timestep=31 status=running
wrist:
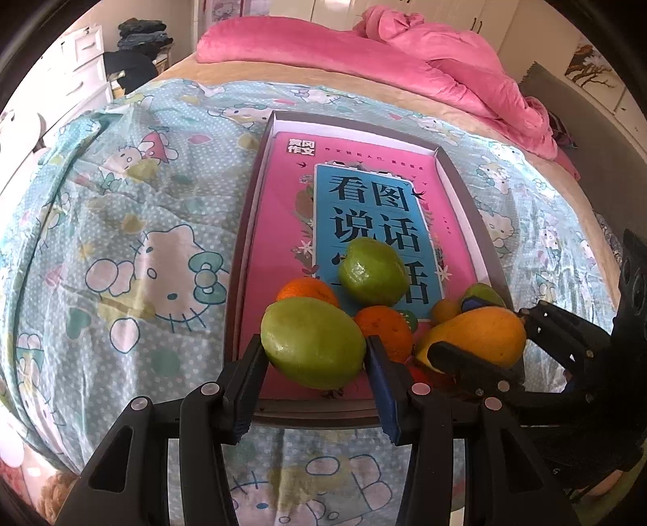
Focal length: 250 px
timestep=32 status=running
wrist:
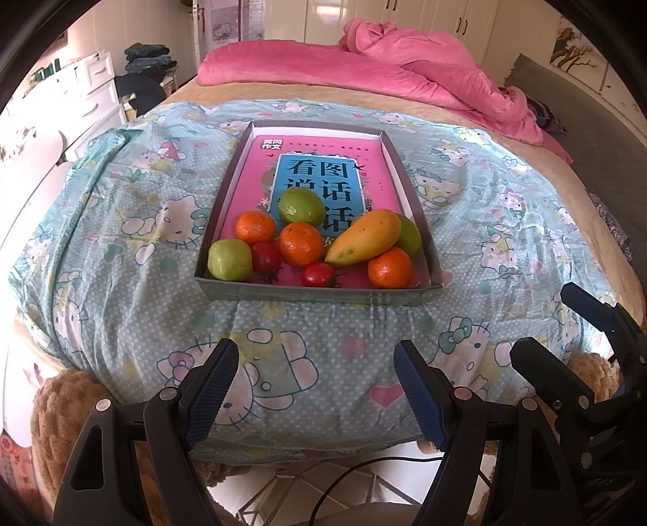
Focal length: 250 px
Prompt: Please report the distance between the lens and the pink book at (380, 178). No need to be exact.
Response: 0.33 m

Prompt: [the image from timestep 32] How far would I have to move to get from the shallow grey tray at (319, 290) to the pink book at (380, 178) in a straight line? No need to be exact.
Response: 0.22 m

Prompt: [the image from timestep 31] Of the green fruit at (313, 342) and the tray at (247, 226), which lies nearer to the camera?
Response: the green fruit

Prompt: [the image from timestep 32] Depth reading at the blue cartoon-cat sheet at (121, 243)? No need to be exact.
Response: 0.23 m

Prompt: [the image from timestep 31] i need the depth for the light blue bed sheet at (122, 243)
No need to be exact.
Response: 0.16 m

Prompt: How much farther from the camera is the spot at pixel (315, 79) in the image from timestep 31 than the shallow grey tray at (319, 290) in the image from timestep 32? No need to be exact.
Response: 0.21 m

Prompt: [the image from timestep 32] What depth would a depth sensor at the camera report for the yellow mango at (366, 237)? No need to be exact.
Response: 0.21 m

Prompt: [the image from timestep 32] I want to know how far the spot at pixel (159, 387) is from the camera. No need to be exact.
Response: 0.17 m

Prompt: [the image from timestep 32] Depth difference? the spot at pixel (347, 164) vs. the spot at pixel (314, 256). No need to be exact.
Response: 0.12 m

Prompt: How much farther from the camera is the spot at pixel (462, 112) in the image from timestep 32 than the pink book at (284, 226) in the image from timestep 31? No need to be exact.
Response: 0.45 m

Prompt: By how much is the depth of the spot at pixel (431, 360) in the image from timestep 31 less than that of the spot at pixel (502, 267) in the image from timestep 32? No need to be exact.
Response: 0.16 m

